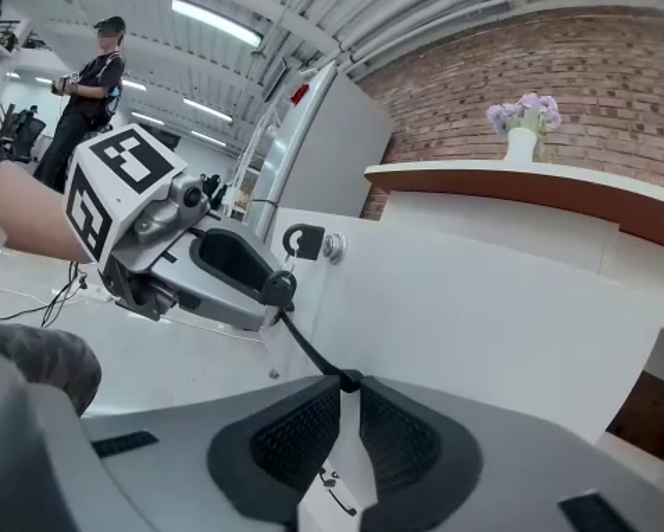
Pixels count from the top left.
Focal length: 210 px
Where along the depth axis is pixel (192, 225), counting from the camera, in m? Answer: Estimated at 0.173 m.
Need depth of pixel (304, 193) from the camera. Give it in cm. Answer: About 107.0 cm.
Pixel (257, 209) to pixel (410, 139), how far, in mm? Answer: Around 1025 mm.
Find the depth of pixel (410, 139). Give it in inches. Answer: Pixel (410, 139) sits about 46.4 in away.
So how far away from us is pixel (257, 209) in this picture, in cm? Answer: Roughly 109.8 cm.
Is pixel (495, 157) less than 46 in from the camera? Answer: yes
